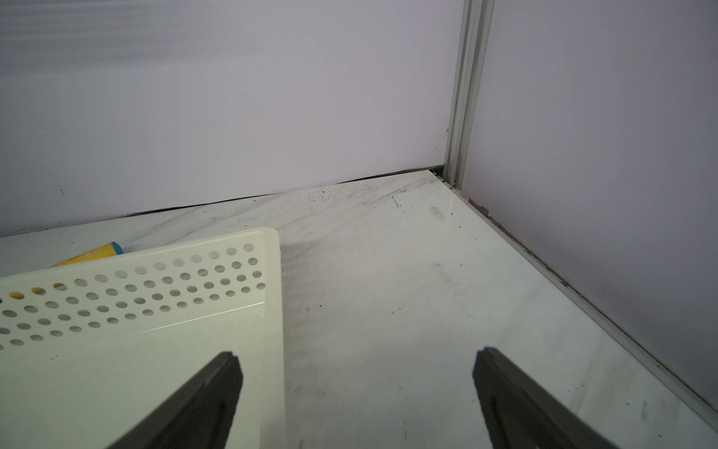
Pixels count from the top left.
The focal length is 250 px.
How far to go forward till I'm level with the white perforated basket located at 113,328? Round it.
around 10 centimetres

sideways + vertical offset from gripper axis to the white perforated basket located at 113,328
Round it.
23 centimetres to the left / 10 centimetres down

